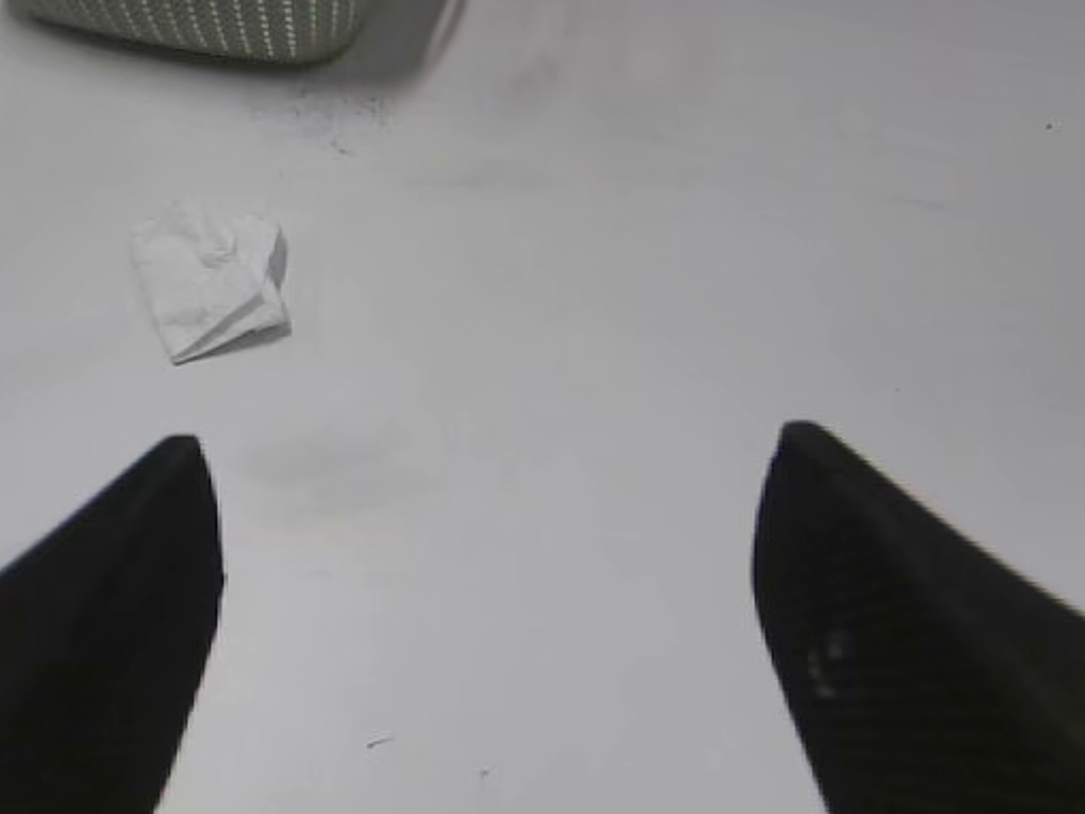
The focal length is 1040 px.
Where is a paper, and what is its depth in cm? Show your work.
Pixel: (205, 267)
Endpoints: (145, 294), (276, 250)
Size in pixels = √((276 − 145)² + (294 − 250)²) = 138 px
Real size ≈ 5.1 cm
Distance from the camera = focal length × real size ÷ size in pixels = 1040 × 5.1 ÷ 138 = 38.4 cm
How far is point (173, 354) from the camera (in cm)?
37.6
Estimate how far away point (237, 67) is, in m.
0.47
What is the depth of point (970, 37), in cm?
48.3
